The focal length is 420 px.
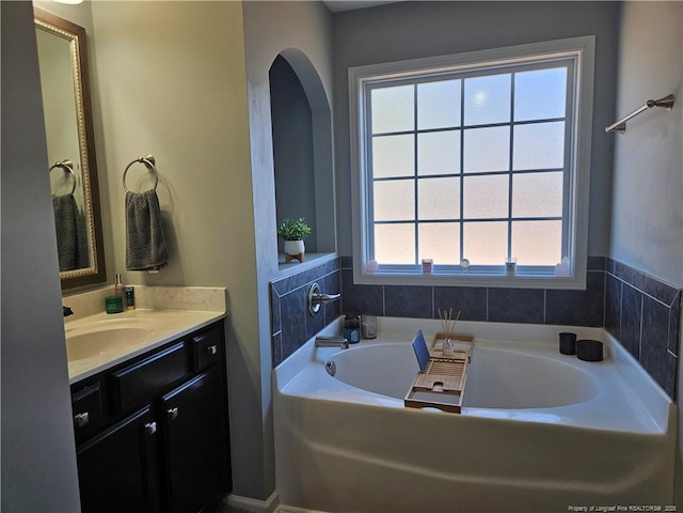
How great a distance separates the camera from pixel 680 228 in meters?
1.44

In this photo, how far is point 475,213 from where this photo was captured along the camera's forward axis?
2.60m

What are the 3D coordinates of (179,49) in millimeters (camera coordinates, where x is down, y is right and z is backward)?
(-912, -714, -1840)

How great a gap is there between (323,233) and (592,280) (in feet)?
5.29

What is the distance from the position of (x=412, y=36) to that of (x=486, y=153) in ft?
2.72

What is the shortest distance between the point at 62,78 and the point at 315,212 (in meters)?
1.50

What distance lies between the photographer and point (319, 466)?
74.8 inches

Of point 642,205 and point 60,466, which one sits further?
point 642,205

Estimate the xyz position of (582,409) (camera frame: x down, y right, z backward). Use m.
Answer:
(0.64, 1.00, -1.74)

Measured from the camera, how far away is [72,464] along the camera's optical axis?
0.83 metres

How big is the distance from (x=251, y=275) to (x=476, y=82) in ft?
5.88

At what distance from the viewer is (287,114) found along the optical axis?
276 centimetres

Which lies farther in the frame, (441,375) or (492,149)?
(492,149)

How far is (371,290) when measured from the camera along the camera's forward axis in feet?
9.06

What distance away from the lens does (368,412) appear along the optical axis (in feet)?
5.97

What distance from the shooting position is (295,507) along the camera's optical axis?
1957 mm

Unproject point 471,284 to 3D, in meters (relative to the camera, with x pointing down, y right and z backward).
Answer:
(0.17, 0.80, -2.56)

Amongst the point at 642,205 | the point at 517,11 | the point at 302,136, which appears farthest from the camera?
the point at 302,136

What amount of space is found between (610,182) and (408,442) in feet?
5.68

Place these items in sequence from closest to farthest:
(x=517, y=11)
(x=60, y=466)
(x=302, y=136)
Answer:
1. (x=60, y=466)
2. (x=517, y=11)
3. (x=302, y=136)

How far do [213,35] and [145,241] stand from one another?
95cm

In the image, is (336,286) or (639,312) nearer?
(639,312)

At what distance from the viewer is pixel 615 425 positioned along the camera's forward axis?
1604 mm
